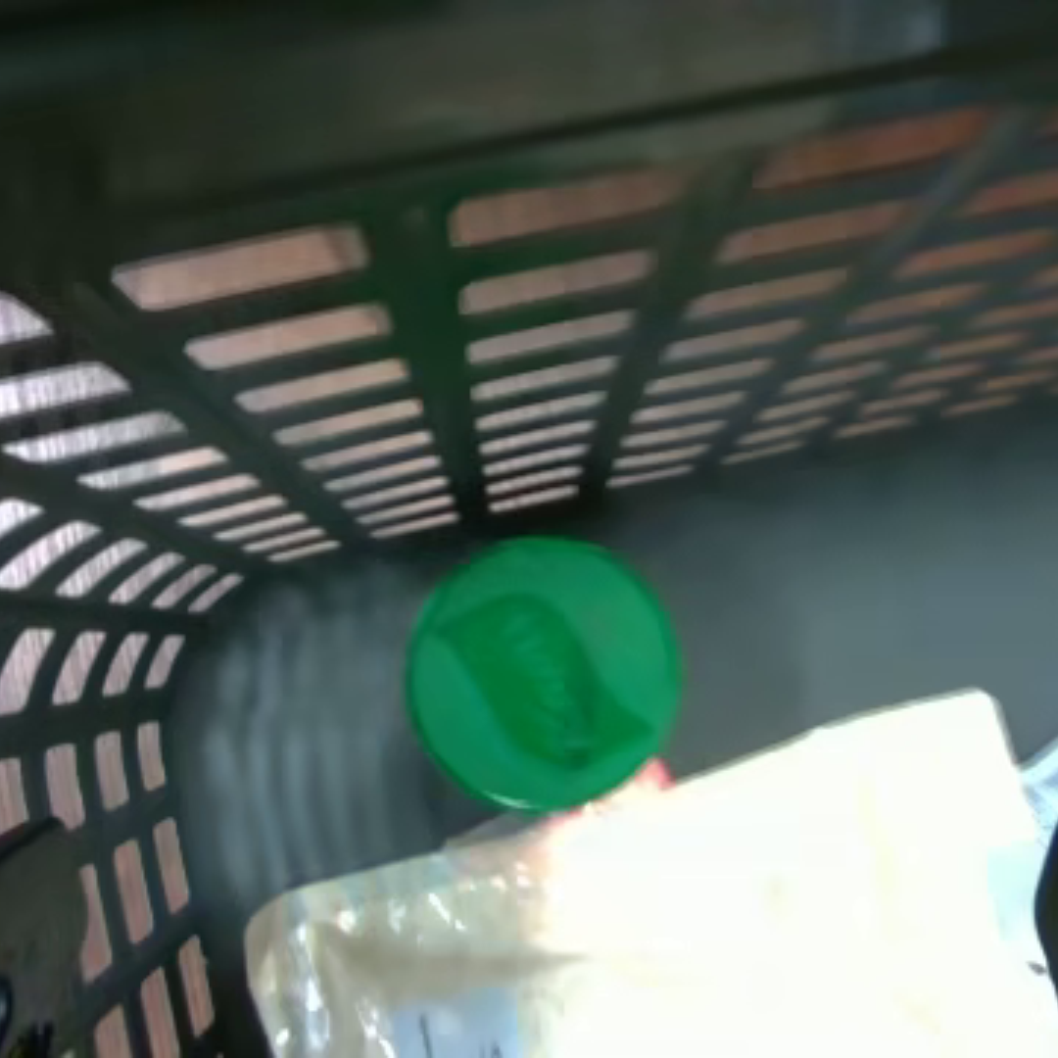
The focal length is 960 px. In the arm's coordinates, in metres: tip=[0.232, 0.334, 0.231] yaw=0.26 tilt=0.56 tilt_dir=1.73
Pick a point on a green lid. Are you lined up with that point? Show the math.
Green lid: pixel (542, 650)
Where the gripper would land: (526, 729)
Offset right in the image: about 0.004 m
Offset up in the image: about 0.019 m
Image right, in the arm's axes = (cos(yaw), sin(yaw)) = (cos(0.26), sin(0.26)) = (0.966, 0.257)
Image up, in the arm's axes = (-sin(yaw), cos(yaw)) = (-0.257, 0.966)
Move = offset right * image right + offset up * image up = 0.004 * (0.966, 0.257) + 0.019 * (-0.257, 0.966) = (-0.001, 0.019) m
New position = tip + move = (0.232, 0.334) + (-0.001, 0.019) = (0.231, 0.353) m
Distance to move = sqrt((-0.001)^2 + 0.019^2) = 0.019 m
Lined up (within 0.02 m)? 0.019 < 0.02, so yes
